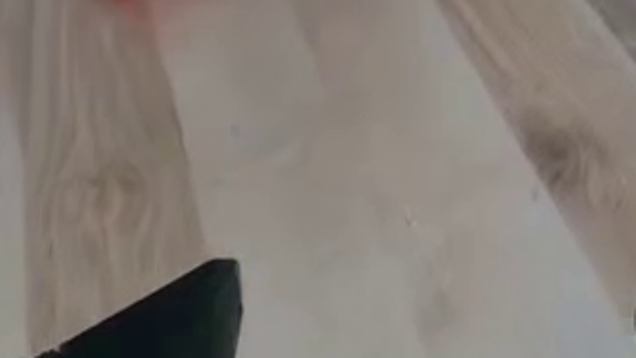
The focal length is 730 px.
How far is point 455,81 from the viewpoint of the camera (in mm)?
210

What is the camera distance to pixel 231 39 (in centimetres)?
23.6

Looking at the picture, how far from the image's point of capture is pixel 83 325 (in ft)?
0.597

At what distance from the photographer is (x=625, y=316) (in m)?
0.159

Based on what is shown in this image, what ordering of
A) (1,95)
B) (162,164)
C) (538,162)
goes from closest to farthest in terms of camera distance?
1. (538,162)
2. (162,164)
3. (1,95)

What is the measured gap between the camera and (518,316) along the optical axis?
0.538ft

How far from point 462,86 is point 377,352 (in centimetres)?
8.4

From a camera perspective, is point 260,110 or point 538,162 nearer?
point 538,162

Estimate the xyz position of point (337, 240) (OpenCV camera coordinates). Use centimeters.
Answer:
(0.5, 1.5, 18.4)

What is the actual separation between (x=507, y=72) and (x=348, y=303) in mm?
85

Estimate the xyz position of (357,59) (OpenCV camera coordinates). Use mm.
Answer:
(12, -36, 222)

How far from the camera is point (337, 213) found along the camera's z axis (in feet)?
0.620

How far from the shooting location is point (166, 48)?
239mm

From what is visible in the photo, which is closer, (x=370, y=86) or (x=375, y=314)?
(x=375, y=314)

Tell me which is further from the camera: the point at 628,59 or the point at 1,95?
the point at 1,95

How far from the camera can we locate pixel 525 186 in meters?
0.185

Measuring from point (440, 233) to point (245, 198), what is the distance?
0.173ft

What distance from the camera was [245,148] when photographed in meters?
0.208

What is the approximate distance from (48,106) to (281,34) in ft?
0.246

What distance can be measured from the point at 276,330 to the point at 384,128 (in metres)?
0.065

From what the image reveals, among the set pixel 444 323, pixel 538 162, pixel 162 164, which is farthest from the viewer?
pixel 162 164

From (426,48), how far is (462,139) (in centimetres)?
3.8

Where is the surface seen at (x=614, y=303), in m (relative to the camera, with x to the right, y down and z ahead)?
(0.068, 0.028, 0.162)
